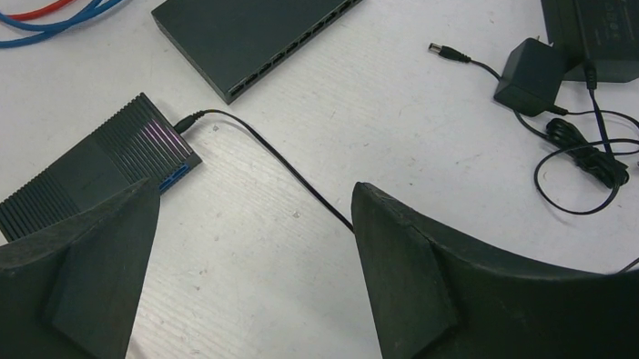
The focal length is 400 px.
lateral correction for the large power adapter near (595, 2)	Right: 0.261m
